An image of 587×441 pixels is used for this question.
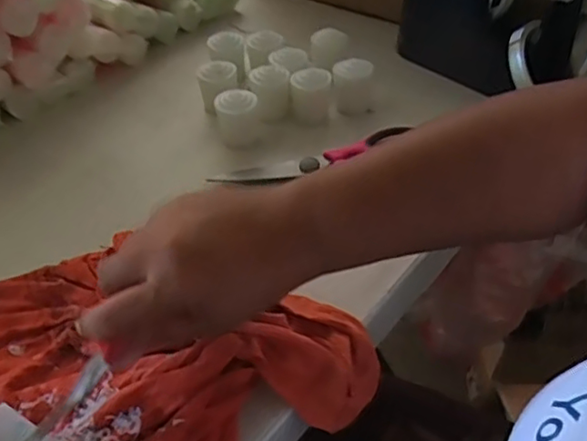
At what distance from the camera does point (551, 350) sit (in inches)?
40.73

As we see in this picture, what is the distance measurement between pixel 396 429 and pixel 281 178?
8.96 inches

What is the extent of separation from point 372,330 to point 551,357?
75.3 cm

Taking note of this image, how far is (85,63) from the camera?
24.84 inches

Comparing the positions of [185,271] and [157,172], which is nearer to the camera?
[185,271]

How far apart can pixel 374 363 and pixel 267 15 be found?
62.0 centimetres

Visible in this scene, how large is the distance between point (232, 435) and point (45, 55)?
17.02 inches

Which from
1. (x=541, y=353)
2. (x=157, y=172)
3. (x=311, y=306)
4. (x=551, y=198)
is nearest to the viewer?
(x=551, y=198)

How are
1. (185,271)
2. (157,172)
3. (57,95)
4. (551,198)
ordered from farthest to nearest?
(57,95), (157,172), (551,198), (185,271)

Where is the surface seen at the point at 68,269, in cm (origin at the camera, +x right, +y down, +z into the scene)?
(-16.4, 3.6, 42.8)

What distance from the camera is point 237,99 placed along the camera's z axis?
53.1 cm

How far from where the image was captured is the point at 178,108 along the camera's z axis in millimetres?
615

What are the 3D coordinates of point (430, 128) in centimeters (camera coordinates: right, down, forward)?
(7.7, -5.2, 33.1)

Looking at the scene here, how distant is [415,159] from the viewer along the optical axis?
0.329m

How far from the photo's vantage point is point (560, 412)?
244 millimetres

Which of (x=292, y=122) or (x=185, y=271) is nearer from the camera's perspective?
(x=185, y=271)

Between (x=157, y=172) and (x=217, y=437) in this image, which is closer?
(x=217, y=437)

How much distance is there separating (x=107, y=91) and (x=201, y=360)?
0.406 meters

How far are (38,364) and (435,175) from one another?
0.273 meters

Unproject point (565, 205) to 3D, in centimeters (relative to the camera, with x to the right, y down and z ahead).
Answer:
(15.4, -0.9, 33.5)

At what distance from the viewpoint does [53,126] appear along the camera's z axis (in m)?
0.596

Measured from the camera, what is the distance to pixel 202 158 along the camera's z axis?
543 millimetres

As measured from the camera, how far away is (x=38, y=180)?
53.5 cm
